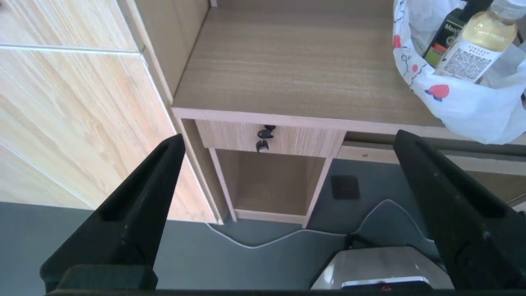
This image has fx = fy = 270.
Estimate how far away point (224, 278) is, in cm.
100.3
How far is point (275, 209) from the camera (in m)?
1.019
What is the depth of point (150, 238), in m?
0.095
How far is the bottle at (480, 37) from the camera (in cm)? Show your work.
True size ≈ 6.3 cm
Endpoints: (466, 24), (500, 55)
Size in pixels = √((500 - 466)² + (55 - 24)²) = 46 px
Depth = focal length · true size / size in pixels = 270 · 6.3 / 46 = 37.0 cm
